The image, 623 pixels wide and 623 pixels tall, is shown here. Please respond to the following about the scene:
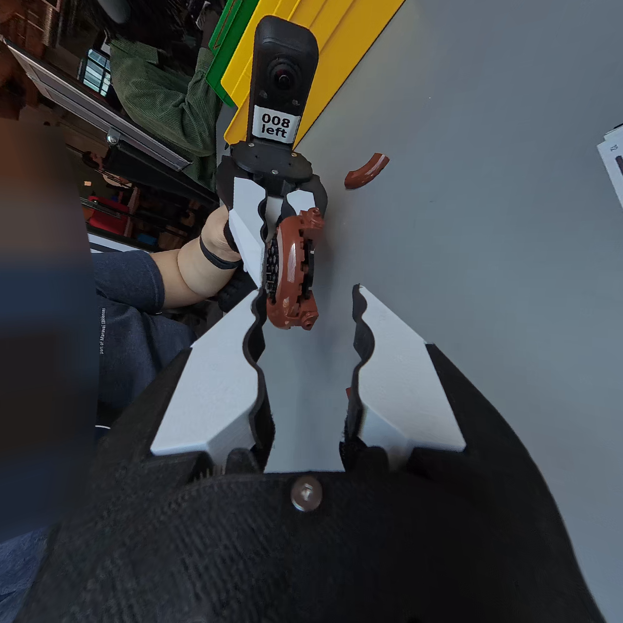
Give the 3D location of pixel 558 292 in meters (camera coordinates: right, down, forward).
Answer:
(0.144, -0.011, 0.153)

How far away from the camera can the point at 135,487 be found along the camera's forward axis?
0.055 meters

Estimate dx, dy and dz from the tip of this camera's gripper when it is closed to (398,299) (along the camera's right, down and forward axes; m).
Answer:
(0.078, 0.003, 0.075)

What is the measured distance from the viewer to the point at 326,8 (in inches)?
11.90

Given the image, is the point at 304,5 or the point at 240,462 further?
the point at 304,5

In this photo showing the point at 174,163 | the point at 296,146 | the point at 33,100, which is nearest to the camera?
the point at 296,146

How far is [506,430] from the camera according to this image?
6.5 cm

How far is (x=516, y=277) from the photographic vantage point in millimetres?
169

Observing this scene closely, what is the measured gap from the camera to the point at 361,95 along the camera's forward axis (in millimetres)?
336

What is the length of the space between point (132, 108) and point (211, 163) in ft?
0.923

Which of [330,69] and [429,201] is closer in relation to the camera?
[429,201]

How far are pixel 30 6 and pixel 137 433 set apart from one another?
772.1 centimetres

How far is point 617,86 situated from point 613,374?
0.170 m

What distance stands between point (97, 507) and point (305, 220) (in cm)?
13.6

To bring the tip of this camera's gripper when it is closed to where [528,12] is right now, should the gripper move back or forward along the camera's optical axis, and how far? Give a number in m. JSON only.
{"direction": "forward", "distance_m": 0.052}

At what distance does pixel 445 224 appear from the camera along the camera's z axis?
21.3 cm

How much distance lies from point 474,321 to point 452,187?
115 millimetres

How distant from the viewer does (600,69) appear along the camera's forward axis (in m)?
0.163

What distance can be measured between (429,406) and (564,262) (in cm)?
15.3

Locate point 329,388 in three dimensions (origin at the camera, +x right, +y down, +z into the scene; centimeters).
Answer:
(1.8, 7.7, 26.1)

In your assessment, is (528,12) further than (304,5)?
No

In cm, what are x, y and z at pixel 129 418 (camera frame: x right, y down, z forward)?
(-4.8, 2.8, 6.8)

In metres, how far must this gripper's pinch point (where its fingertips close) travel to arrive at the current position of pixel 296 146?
0.381

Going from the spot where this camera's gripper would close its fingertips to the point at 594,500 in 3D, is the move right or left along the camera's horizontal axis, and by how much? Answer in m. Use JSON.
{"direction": "right", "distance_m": 0.137}

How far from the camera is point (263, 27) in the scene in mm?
174

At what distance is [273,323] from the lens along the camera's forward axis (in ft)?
0.555

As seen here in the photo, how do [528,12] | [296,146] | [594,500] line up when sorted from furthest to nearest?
[296,146]
[528,12]
[594,500]
